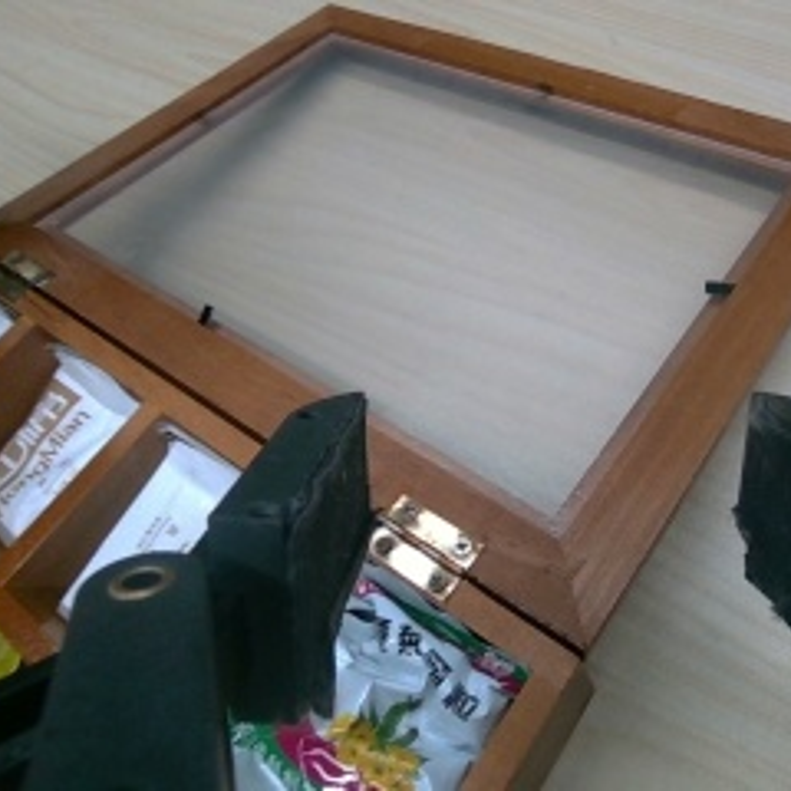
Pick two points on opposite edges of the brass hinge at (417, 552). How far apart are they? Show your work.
Actual size ~ 1.5 cm
Endpoints: (402, 576), (440, 519)
Size in the image = sqrt((440 - 402)**2 + (576 - 519)**2) = 69 px
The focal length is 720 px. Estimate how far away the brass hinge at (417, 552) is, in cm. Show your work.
Depth = focal length * actual size / size in the image = 720 * 1.5 / 69 = 15.7 cm
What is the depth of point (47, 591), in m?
0.181
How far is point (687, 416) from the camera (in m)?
0.175
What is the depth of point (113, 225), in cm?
31.1
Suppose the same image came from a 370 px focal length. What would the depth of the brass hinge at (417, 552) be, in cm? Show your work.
Depth = focal length * actual size / size in the image = 370 * 1.5 / 69 = 8.0 cm
